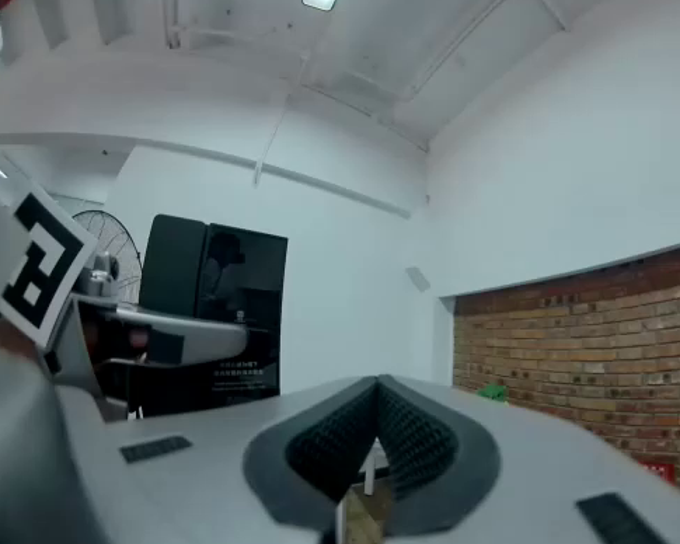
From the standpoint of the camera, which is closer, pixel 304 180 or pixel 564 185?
pixel 564 185

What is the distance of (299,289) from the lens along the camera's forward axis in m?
1.329

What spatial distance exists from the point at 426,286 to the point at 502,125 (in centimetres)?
135.2

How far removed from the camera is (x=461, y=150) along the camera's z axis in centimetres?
144.1

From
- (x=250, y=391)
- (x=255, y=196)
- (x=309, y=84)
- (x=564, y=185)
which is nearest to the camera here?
(x=250, y=391)

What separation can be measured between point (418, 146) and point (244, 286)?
7.684ft

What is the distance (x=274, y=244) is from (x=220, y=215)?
1309 millimetres

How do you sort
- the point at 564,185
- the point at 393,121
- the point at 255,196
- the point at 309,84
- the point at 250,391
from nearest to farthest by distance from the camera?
the point at 250,391
the point at 564,185
the point at 255,196
the point at 309,84
the point at 393,121

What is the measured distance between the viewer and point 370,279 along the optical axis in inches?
59.20

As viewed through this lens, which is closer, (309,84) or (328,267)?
(328,267)

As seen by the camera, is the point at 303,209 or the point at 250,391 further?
the point at 303,209

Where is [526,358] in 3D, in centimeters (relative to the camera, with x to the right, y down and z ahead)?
(101.0, 49.5, 85.4)

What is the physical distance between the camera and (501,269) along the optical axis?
1001mm

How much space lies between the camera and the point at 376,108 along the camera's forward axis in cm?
176.8

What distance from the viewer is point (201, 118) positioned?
1.248 meters

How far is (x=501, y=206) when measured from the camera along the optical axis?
3.419 ft

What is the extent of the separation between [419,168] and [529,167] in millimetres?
1118

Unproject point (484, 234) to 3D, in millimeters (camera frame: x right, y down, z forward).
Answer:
(919, -240, 1151)

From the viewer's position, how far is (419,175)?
182.6 centimetres

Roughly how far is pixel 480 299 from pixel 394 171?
50.71 inches

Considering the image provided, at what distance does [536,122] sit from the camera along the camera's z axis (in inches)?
30.90

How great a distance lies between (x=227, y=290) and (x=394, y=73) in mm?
2295

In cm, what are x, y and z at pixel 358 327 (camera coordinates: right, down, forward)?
(11.8, 37.4, 139.9)
